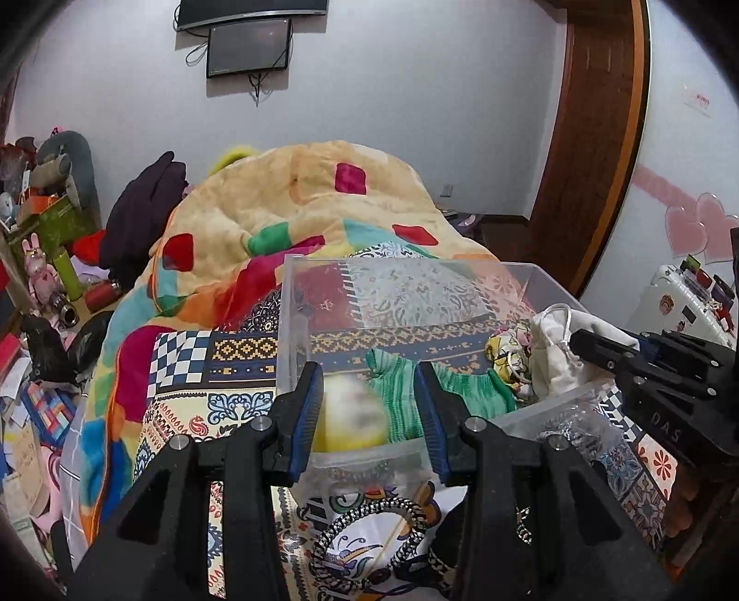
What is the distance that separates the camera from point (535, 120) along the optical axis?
1.53 m

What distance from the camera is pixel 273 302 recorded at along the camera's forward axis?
34.1 cm

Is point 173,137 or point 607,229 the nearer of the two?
point 607,229

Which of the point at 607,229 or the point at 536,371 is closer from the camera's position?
the point at 536,371

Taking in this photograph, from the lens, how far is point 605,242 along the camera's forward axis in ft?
3.08

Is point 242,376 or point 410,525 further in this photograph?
point 242,376

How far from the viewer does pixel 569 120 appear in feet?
4.44

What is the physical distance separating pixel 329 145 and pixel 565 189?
179.4cm

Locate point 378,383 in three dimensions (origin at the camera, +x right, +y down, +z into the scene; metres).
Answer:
(0.005, 0.055, 0.181)

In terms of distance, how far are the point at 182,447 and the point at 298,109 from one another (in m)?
1.51

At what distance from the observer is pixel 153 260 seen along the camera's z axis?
49.7 centimetres

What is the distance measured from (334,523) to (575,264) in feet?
7.00

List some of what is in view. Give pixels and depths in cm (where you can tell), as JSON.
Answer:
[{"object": "patchwork-patterned sheet", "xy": [222, 365], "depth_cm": 20.7}, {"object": "green knitted garment", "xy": [462, 389]}, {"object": "small yellow patterned cloth", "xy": [506, 356], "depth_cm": 21.9}, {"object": "clear rectangular plastic bin", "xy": [296, 296]}, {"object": "white drawstring cloth pouch", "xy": [554, 342], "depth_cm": 16.0}]

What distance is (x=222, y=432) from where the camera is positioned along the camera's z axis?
160 mm

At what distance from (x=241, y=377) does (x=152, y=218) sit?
24.29 inches

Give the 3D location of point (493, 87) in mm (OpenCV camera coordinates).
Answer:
(778, -1345, 1313)

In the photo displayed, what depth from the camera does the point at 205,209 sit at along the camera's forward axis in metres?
0.58

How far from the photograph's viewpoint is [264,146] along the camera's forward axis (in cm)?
123.1
